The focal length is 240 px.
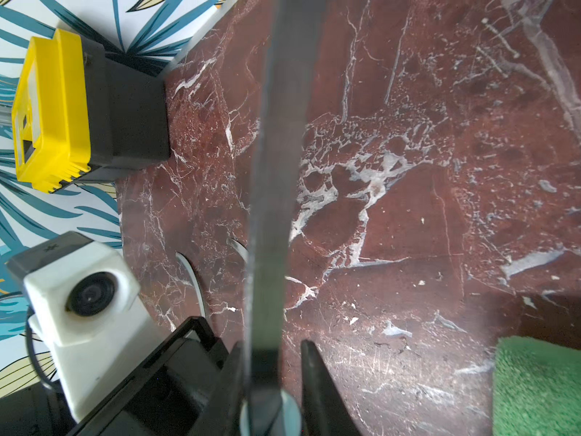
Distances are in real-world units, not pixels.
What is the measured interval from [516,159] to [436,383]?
18.1 cm

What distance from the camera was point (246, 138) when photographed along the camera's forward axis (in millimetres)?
333

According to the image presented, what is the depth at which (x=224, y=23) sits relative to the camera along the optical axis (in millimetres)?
341

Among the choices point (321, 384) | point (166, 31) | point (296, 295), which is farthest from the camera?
point (166, 31)

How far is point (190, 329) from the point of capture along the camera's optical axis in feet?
0.543

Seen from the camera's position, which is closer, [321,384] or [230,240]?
[321,384]

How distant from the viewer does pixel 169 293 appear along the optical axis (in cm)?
48.4

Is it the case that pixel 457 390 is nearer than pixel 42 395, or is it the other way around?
pixel 42 395

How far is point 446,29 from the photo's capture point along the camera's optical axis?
20.2 cm

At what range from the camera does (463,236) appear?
8.11 inches

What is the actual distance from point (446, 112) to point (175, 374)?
25.6 cm

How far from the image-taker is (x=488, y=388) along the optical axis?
8.08 inches

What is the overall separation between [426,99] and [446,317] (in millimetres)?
171

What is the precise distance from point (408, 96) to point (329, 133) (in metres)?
0.076

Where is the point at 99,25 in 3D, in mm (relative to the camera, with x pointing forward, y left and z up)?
(360, 302, 283)

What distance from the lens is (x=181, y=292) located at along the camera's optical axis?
458 millimetres

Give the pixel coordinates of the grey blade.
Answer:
(281, 151)

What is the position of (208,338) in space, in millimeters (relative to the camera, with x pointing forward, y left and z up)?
(170, 58, -79)
